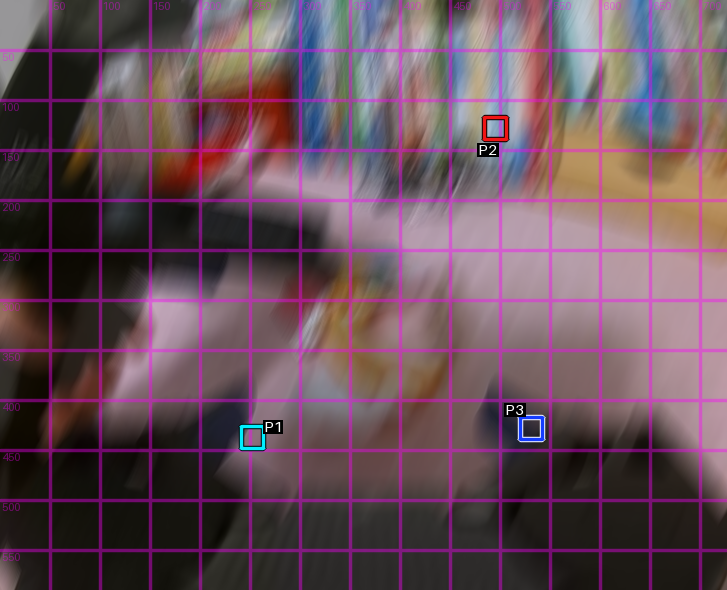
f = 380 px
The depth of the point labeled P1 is 18.2 centimeters.
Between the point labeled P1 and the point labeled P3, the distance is 14.4 centimeters.
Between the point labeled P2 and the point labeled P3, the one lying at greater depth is the point labeled P2.
